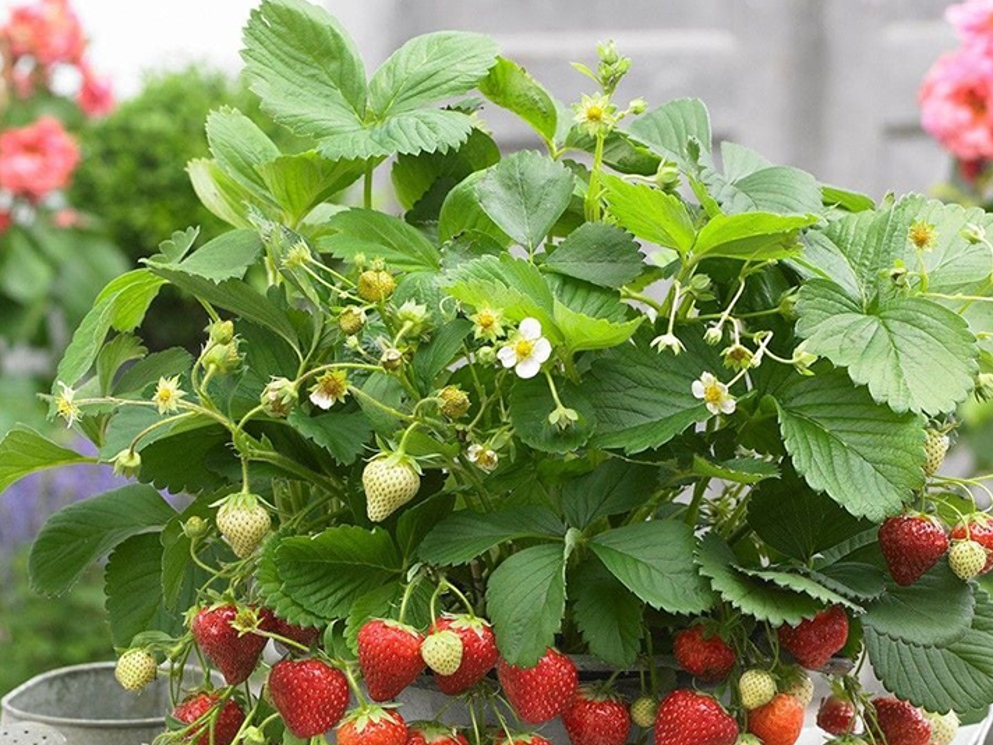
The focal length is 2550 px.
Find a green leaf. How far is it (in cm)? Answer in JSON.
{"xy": [891, 346], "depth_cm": 117.0}
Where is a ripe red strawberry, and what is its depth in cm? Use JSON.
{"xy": [308, 695], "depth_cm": 115.9}
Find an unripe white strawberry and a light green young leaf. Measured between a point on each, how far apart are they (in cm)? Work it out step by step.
Unripe white strawberry: at (388, 484), depth ≈ 113.3 cm
Light green young leaf: at (851, 444), depth ≈ 117.4 cm
Difference in the image plane ≈ 21.2 cm
Depth difference = 117.4 − 113.3 = 4.1 cm
Total distance = √(difference in the image plane² + depth difference²) = √(21.2² + 4.1²) = 21.6 cm
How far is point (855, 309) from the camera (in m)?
1.20
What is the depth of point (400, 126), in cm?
121.9
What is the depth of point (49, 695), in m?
1.50
